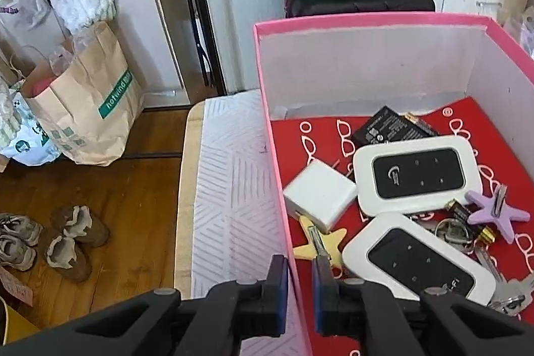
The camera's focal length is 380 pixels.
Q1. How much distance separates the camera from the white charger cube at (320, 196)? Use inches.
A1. It's 10in away.

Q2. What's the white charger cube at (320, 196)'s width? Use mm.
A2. Maybe 43mm.

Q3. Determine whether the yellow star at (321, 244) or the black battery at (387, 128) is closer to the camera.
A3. The yellow star is closest.

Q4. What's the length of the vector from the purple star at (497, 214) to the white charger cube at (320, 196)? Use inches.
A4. 5in or so.

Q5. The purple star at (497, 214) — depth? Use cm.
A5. 24cm, roughly.

